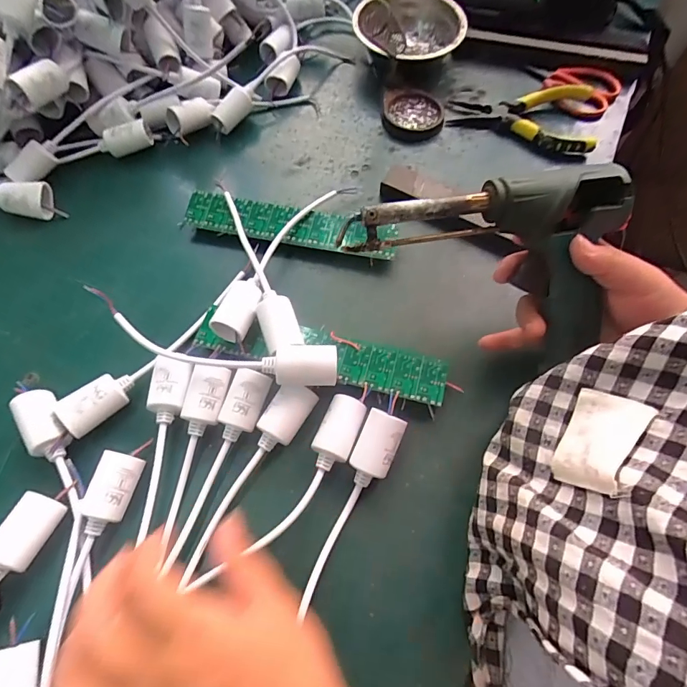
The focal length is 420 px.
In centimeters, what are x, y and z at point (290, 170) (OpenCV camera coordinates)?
(-5.7, -18.3, 44.7)

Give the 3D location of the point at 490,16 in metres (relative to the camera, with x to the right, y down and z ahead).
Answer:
(0.166, -0.370, 0.477)

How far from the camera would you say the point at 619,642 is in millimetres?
169

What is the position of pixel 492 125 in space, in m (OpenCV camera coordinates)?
(0.157, -0.230, 0.446)

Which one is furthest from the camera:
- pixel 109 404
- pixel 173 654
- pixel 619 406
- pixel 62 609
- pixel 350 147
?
pixel 350 147

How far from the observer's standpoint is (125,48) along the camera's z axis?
425mm

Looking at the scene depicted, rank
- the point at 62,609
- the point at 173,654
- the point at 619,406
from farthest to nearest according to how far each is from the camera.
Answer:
the point at 62,609, the point at 619,406, the point at 173,654

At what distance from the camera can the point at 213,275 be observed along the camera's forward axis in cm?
39.8

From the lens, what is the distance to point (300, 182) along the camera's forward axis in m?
0.437

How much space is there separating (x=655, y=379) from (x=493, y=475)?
10.6 centimetres

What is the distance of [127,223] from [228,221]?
11.2cm

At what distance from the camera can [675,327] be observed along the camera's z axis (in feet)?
0.749

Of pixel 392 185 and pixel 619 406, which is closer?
pixel 619 406

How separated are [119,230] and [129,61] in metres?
0.173

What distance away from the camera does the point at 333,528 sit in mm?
296

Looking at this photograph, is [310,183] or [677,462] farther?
[310,183]

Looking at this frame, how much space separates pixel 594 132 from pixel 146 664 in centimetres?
56.4

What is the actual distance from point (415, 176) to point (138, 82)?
12.26 inches

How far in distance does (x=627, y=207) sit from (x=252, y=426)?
0.956 ft

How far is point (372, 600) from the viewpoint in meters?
0.281

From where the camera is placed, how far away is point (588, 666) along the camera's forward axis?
0.591 ft

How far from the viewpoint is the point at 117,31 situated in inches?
16.22
